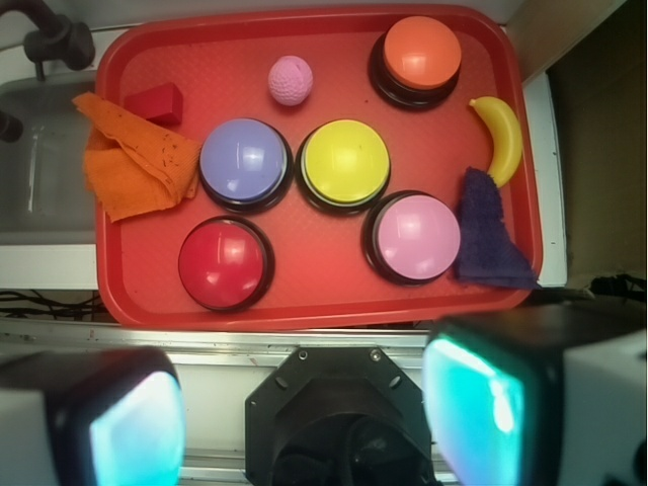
### How wide should I open the fingers to get around the red block?
0.035 metres

